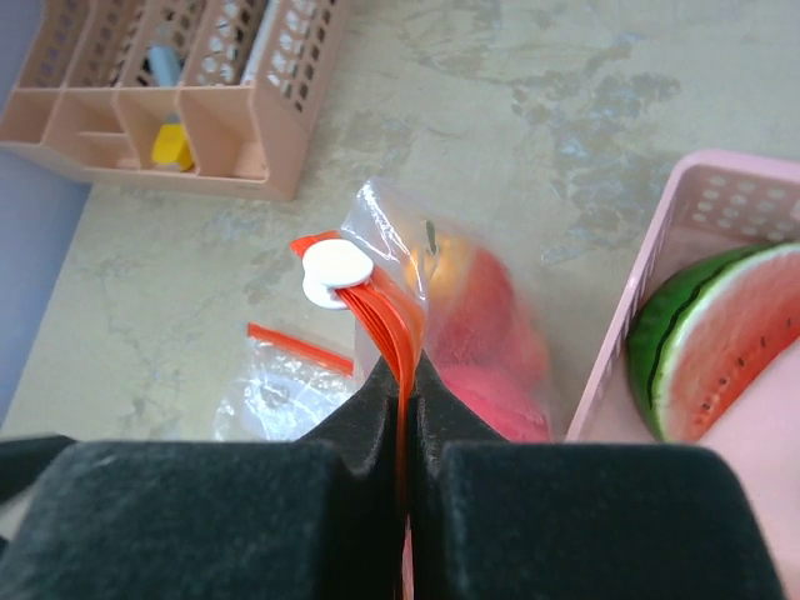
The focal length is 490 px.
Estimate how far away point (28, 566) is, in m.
0.029
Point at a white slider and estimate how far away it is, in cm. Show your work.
Pixel: (334, 263)
Edges: (310, 299), (354, 244)
Apparent span = sqrt((354 - 310)**2 + (299 - 244)**2) = 70 px
Physical span ~ 1.6 cm
Distance from the camera = focal length * physical span / apparent span = 490 * 1.6 / 70 = 11.2 cm
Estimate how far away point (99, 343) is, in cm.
51.0
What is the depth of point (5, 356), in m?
0.554
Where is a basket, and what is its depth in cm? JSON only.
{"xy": [726, 200], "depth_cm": 28.8}
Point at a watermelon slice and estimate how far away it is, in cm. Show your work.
Pixel: (713, 328)
Edges: (668, 280), (761, 371)
Apparent span = sqrt((761 - 668)**2 + (371 - 280)**2) = 130 px
Physical span ~ 7.7 cm
Distance from the camera = focal length * physical span / apparent span = 490 * 7.7 / 130 = 29.0 cm
